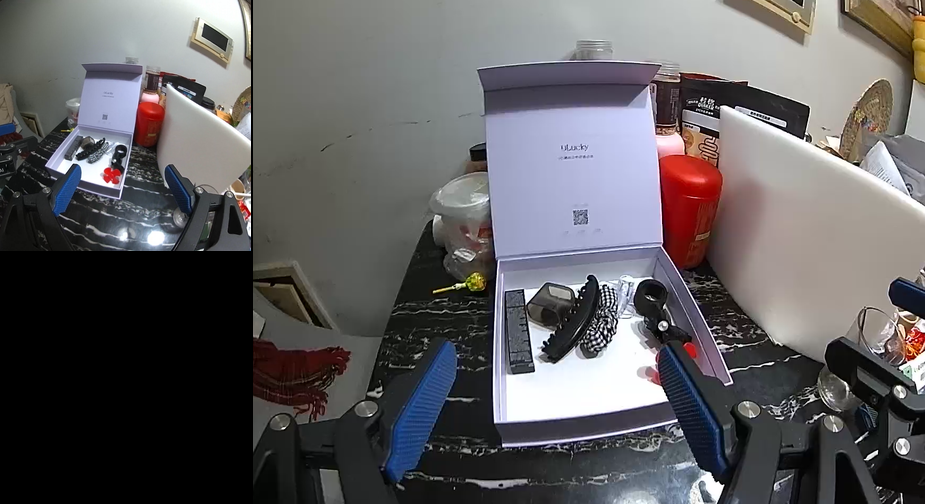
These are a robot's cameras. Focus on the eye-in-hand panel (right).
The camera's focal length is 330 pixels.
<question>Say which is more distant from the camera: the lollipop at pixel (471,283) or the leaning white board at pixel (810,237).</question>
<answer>I think the lollipop.</answer>
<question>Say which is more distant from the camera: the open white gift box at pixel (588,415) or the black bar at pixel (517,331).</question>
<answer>I think the black bar.</answer>
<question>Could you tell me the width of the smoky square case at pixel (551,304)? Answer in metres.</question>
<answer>Maybe 0.044 metres.</answer>
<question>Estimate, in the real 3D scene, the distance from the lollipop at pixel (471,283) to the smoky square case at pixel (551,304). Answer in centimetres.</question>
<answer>Estimated: 12.6 centimetres.</answer>
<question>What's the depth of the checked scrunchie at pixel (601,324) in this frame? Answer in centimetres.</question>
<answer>It's 36.2 centimetres away.</answer>
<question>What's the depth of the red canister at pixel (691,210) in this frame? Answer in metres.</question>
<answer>Around 0.401 metres.</answer>
